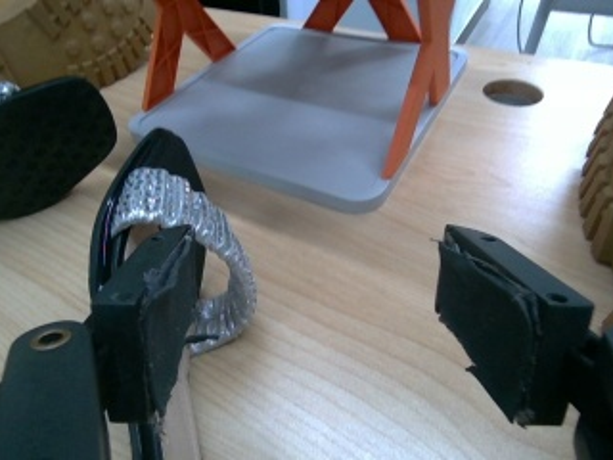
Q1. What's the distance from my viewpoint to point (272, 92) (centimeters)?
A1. 39.4 centimeters

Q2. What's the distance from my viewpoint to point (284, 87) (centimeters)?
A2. 40.0 centimeters

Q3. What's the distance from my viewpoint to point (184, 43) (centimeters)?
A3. 51.2 centimeters

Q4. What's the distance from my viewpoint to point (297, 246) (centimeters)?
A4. 27.0 centimeters

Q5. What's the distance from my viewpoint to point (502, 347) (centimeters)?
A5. 8.0 centimeters

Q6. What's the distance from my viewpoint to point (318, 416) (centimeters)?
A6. 19.6 centimeters

